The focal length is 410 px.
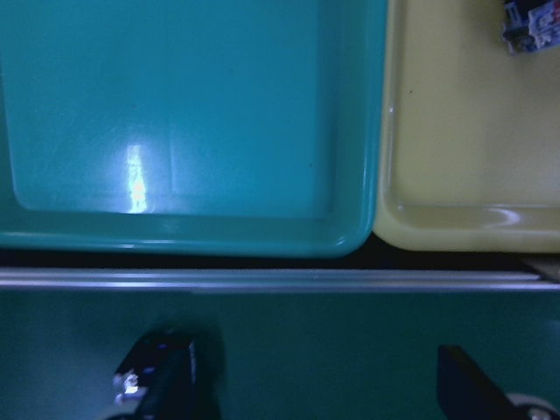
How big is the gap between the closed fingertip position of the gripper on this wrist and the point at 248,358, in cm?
7.1

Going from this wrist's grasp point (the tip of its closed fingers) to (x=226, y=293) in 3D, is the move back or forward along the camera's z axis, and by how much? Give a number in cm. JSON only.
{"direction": "forward", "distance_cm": 5.3}

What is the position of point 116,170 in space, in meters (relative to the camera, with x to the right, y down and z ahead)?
(-0.106, -0.026, 0.263)

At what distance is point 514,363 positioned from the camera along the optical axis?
221mm

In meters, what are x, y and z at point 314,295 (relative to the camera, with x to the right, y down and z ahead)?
(0.017, 0.045, 0.213)

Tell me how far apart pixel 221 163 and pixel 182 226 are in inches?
1.87

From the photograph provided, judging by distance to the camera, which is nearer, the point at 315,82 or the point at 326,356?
the point at 326,356

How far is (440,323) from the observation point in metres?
0.216

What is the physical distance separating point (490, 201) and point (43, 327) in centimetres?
27.9

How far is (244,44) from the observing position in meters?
0.247

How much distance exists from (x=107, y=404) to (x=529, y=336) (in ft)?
0.768

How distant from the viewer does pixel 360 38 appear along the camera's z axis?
0.228 m

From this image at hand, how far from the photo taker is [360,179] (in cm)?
24.0

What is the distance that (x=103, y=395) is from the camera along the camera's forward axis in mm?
225

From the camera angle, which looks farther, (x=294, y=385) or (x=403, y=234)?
(x=403, y=234)

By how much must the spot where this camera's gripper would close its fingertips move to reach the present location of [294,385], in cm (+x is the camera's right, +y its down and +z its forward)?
(-0.5, 3.9, 6.3)

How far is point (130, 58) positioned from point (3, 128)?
0.304 feet

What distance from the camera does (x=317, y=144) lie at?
257 mm

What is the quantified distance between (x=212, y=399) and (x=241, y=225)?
4.02 inches

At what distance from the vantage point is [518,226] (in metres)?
0.251

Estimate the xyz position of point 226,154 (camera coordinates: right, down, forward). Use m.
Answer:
(-0.036, -0.036, 0.260)

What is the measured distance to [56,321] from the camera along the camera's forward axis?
21.5 centimetres

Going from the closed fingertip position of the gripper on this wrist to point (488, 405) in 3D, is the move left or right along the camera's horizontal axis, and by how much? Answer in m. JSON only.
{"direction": "right", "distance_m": 0.044}

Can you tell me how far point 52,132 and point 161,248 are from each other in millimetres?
103

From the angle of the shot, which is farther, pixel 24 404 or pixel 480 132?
pixel 480 132
